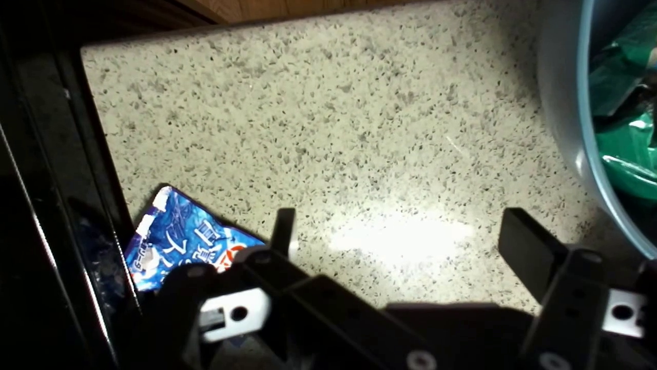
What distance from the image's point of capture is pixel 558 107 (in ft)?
0.618

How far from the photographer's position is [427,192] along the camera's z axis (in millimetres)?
304

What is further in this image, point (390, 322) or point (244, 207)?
point (244, 207)

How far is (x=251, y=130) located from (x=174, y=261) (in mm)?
116

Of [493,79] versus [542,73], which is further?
[493,79]

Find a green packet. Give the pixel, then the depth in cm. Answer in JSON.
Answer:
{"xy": [625, 146], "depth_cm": 20.1}

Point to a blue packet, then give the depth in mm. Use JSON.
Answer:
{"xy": [190, 236], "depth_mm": 287}

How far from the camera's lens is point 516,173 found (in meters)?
0.306

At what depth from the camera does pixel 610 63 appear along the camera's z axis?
8.97 inches

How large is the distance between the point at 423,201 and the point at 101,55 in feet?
0.847

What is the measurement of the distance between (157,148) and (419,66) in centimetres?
20.2

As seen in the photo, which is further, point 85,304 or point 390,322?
point 85,304

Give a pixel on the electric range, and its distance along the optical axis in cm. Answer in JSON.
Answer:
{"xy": [51, 165], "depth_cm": 22.0}

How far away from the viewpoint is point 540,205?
31.6 cm

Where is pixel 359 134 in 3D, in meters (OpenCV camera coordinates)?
(0.022, -0.039, 0.287)

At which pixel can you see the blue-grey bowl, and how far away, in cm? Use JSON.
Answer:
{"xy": [560, 98], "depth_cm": 18.4}

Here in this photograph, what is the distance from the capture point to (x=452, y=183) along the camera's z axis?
304 mm

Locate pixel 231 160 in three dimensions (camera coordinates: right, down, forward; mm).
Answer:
(-75, -19, 285)

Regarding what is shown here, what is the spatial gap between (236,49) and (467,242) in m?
0.239

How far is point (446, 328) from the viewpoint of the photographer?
0.293 feet

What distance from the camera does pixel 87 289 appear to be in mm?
242
